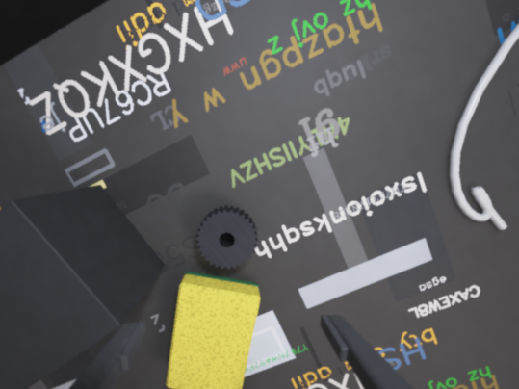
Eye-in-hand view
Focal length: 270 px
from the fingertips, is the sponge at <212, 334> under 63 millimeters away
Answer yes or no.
No
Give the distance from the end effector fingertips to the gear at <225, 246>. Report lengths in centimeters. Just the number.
12.0
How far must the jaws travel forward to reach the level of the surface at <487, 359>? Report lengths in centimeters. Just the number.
12.9
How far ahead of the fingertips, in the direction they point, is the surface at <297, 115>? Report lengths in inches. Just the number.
5.5
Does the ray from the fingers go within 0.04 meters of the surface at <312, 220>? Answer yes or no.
No
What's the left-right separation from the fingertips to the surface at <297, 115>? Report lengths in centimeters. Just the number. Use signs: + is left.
-5.7
